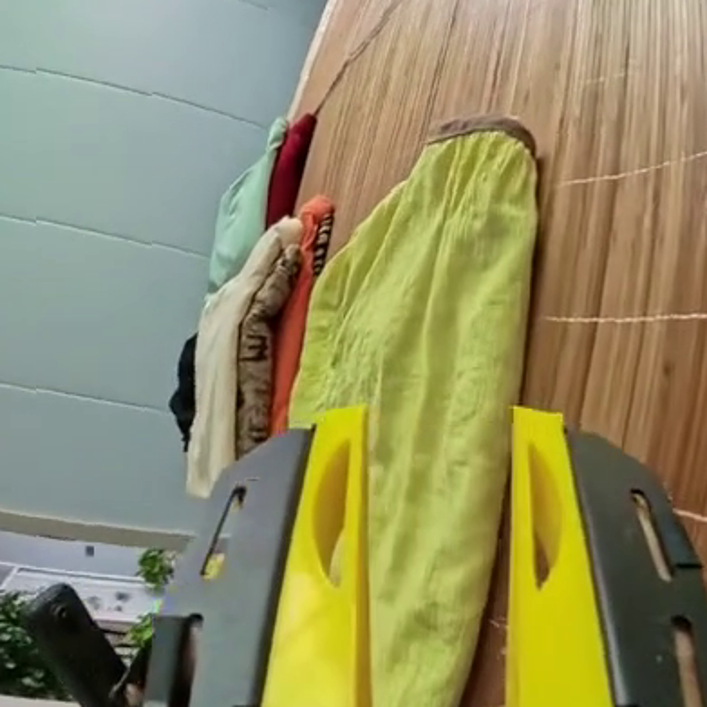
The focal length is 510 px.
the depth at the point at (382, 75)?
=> 625 millimeters.
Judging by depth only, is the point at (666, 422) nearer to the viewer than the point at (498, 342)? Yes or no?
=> Yes.
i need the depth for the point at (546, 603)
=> 65 millimeters.
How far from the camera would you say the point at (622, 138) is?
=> 207 millimeters.
